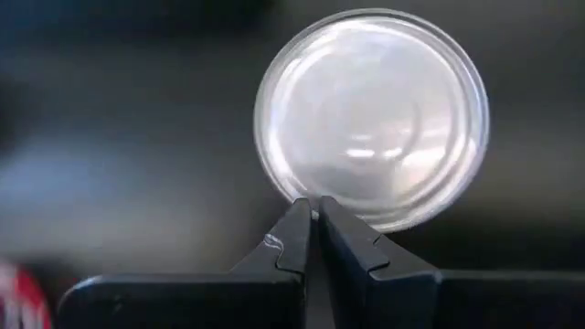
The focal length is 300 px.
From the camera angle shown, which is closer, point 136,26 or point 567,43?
point 567,43

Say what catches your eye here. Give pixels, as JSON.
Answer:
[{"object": "silver-lidded tin", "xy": [370, 113]}]

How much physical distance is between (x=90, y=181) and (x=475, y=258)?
0.223m

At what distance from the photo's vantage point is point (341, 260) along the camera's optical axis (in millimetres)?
75

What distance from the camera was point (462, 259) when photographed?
0.146 m

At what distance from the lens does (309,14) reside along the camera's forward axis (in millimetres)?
167

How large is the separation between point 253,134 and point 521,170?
13.8cm

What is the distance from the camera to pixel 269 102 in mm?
169

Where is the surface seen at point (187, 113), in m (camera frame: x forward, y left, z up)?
(0.176, 0.061, 0.031)

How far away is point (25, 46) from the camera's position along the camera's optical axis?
198 mm

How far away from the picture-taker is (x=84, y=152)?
0.611 feet

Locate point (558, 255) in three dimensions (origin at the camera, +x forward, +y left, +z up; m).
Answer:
(0.140, -0.127, -0.043)

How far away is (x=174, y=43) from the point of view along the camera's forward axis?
180mm

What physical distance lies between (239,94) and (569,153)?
0.170 metres

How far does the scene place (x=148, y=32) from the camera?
183 millimetres

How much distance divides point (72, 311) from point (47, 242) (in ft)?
0.667
